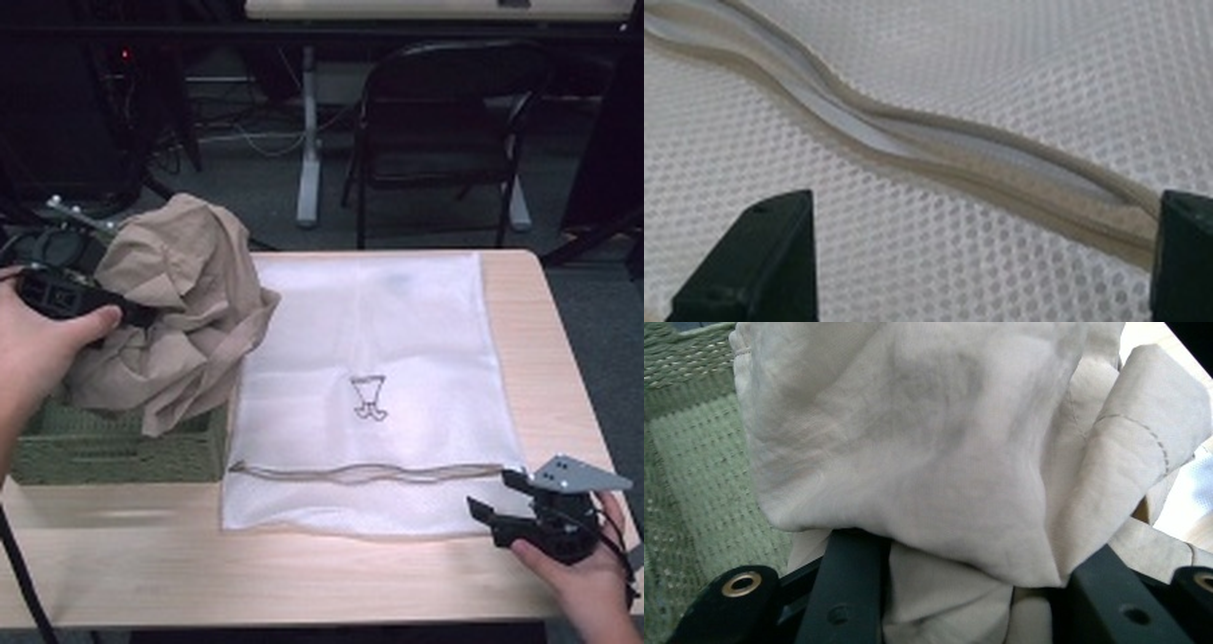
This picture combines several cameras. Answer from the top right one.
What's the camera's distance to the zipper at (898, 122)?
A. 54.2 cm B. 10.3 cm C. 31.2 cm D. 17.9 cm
D.
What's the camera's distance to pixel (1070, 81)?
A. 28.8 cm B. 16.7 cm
B.
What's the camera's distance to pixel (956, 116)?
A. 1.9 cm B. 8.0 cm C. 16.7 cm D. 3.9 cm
C.
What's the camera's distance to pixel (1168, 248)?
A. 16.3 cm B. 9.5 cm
B.
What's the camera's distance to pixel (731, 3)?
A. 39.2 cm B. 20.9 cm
B.
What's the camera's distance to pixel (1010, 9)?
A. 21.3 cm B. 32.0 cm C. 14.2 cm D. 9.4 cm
A.
